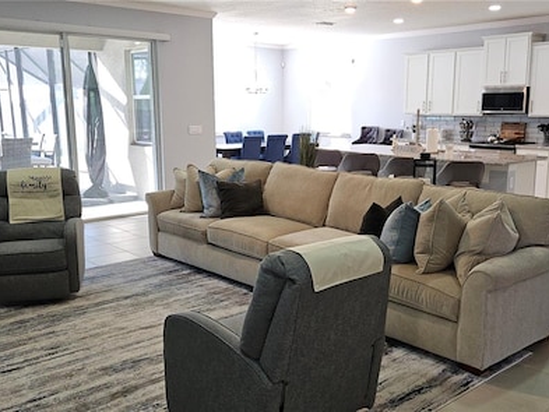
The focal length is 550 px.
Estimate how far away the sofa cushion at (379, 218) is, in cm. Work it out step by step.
Edges: (399, 196), (372, 235)
Actual span ≈ 31.3 cm
Span in the image = √((399 − 372)² + (235 − 196)²) = 47 px
Distance from the camera = focal length × actual span ÷ span in the image = 550 × 31.3 ÷ 47 = 366.3 cm
